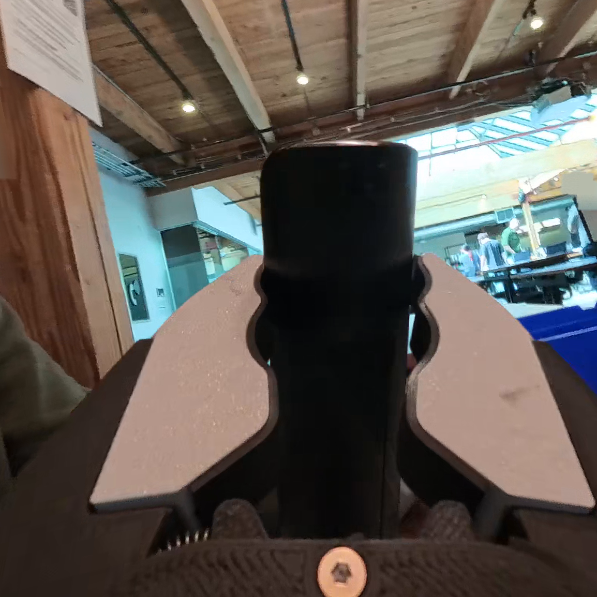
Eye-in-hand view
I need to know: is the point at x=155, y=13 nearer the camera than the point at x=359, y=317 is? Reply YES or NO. NO
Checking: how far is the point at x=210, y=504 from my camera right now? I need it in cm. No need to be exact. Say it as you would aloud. seven centimetres
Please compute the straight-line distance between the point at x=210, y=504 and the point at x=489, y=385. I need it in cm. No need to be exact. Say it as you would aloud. five centimetres
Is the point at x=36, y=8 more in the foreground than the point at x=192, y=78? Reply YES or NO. YES
